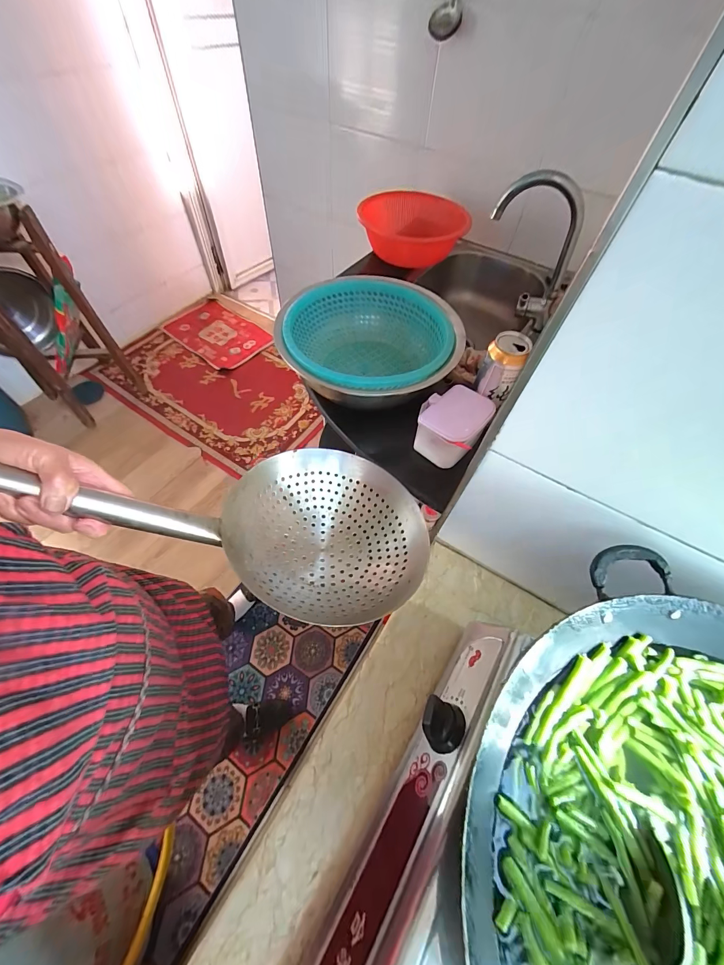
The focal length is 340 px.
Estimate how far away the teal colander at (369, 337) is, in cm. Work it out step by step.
Endpoints: (274, 336), (465, 336)
Real size ≈ 36.8 cm
Size in pixels = 465 - 274 = 191 px
Distance = focal length · real size / size in pixels = 340 · 36.8 / 191 = 65.5 cm
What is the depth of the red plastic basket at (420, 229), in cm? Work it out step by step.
Endpoints: (357, 218), (471, 218)
Real size ≈ 31.5 cm
Size in pixels = 471 - 357 = 114 px
Distance = focal length · real size / size in pixels = 340 · 31.5 / 114 = 93.9 cm
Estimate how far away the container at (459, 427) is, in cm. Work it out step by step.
Endpoints: (471, 389), (425, 458)
Real size ≈ 13.9 cm
Size in pixels = √((471 - 425)² + (458 - 389)²) = 83 px
Distance = focal length · real size / size in pixels = 340 · 13.9 / 83 = 56.9 cm
